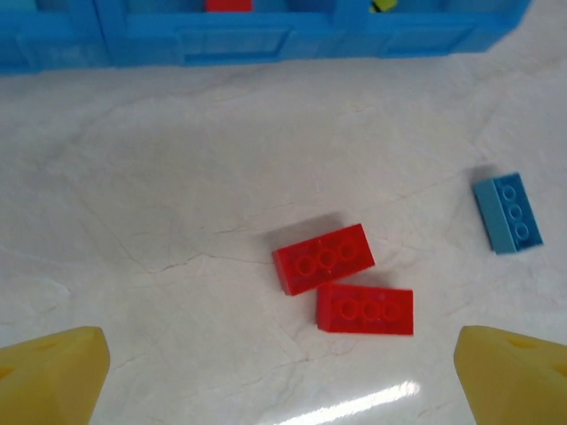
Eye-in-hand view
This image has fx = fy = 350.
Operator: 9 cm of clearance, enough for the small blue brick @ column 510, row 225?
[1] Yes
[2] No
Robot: [1] Yes
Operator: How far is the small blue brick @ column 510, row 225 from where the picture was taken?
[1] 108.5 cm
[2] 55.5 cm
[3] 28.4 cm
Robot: [3] 28.4 cm
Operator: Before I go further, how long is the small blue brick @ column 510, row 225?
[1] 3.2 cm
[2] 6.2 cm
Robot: [2] 6.2 cm
